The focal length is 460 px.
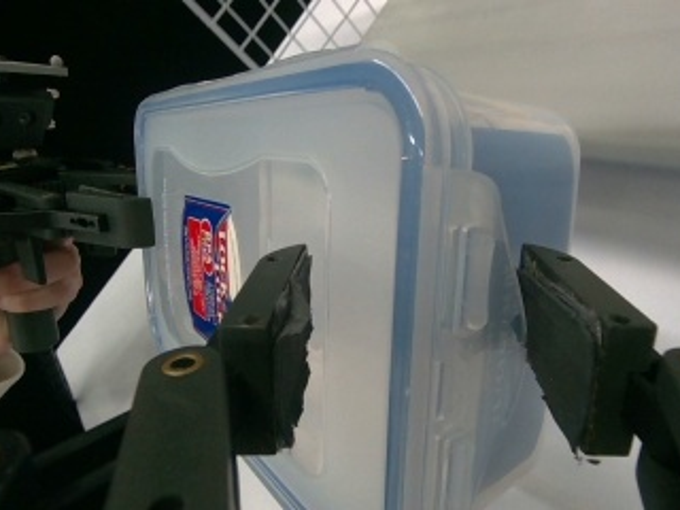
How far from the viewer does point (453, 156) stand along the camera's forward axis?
7.8 centimetres

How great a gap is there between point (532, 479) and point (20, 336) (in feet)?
0.955

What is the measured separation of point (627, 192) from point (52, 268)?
29.2 cm

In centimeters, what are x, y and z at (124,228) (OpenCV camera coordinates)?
(-9.6, -1.2, 21.2)

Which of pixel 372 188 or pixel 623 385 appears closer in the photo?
pixel 623 385

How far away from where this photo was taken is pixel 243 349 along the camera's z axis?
69 millimetres

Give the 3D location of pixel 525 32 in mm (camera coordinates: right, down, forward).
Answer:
(109, -130, 261)

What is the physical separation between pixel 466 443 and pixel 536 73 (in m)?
0.218

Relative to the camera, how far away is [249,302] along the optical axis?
0.245 feet

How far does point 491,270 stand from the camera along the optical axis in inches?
3.38

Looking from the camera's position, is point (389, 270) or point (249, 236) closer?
point (389, 270)

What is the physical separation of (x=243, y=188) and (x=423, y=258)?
0.302 ft

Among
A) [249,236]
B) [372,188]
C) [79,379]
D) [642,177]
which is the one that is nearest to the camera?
[372,188]

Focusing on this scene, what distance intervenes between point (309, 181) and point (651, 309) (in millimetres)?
136

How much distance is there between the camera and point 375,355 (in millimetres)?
89

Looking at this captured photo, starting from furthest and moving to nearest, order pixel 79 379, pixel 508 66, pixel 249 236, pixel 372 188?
pixel 79 379 → pixel 508 66 → pixel 249 236 → pixel 372 188

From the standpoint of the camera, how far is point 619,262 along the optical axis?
0.572 feet

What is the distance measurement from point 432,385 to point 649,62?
20.1 cm

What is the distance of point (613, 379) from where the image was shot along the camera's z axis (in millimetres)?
67

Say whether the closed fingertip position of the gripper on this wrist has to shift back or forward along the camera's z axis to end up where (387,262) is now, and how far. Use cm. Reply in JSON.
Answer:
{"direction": "back", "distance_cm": 2.7}

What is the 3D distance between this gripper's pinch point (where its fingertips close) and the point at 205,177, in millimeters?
108

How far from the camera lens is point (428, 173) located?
76 millimetres

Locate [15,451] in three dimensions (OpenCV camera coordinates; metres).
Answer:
(-0.035, 0.022, 0.053)

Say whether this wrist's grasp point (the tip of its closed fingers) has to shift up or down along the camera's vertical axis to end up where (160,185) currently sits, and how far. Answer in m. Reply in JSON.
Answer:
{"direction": "up", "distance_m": 0.041}

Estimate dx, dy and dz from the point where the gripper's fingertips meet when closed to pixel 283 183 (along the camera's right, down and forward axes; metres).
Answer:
(-0.032, -0.027, 0.012)

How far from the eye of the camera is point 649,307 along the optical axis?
0.527ft

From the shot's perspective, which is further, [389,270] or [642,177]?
[642,177]
